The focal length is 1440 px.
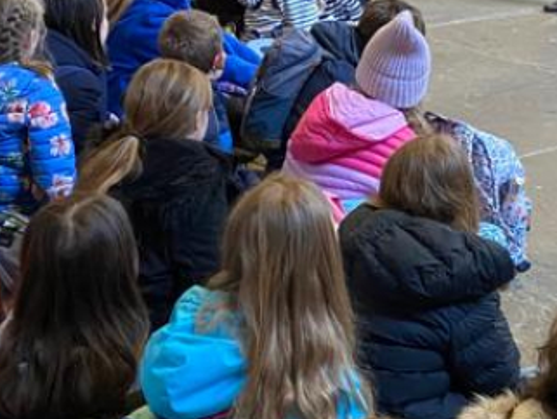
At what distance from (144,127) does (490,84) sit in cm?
324

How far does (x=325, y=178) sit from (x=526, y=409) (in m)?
2.09

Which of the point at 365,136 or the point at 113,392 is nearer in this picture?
the point at 113,392

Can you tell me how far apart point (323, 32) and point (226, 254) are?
270 centimetres

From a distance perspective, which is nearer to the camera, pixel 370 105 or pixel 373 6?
pixel 370 105

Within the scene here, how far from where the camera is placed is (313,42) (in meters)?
5.28

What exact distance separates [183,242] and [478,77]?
348 cm

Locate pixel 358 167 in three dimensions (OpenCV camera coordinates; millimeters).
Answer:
(238, -124, 4270)

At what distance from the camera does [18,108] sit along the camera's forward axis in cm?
435

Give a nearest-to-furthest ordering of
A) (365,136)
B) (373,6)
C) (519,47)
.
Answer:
(365,136) < (373,6) < (519,47)

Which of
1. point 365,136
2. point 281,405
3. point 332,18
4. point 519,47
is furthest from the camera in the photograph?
point 519,47

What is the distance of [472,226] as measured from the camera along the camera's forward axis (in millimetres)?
3295

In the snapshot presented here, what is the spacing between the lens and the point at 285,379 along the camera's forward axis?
8.71 ft

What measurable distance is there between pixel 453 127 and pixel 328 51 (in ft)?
2.74

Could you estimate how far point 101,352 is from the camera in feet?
9.59

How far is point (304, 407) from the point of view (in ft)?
8.67

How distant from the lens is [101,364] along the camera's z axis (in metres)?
2.92

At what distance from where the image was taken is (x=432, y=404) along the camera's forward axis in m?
3.18

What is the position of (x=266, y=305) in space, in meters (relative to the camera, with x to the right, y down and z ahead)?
(-0.02, 0.18, 2.68)

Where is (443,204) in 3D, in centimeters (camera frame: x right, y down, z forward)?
(37, -1, 323)

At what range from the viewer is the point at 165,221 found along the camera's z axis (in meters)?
3.78

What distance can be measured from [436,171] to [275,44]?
2.21 m

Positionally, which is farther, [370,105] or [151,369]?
[370,105]
